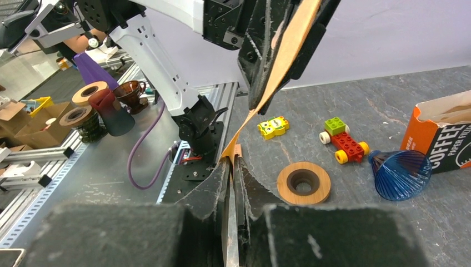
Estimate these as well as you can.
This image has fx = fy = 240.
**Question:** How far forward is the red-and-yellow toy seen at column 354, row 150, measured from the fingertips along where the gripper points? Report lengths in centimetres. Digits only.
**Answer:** 19.3

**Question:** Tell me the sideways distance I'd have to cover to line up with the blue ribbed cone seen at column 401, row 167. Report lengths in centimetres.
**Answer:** right: 29.5

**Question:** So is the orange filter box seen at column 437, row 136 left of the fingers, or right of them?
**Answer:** right

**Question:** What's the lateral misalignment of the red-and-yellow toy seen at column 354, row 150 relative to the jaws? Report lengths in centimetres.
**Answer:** right: 23.8

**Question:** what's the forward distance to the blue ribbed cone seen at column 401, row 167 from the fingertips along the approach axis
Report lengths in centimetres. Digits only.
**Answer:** 13.8

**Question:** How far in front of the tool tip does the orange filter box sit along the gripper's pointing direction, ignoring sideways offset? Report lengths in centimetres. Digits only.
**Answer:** 14.3

